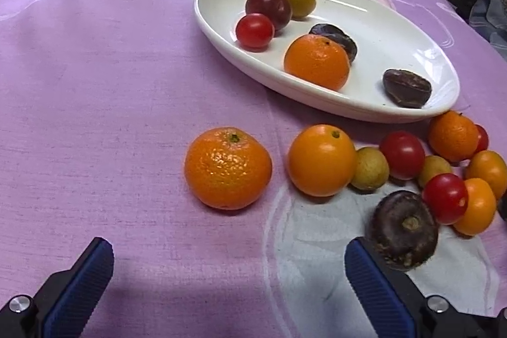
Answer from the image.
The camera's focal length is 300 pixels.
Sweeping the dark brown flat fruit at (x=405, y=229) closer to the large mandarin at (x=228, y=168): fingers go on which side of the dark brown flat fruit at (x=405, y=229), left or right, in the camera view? right
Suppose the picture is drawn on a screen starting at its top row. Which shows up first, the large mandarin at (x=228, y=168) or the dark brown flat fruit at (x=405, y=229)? the large mandarin
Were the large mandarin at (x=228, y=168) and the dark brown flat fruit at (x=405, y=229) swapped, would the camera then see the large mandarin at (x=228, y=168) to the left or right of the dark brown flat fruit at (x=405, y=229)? right
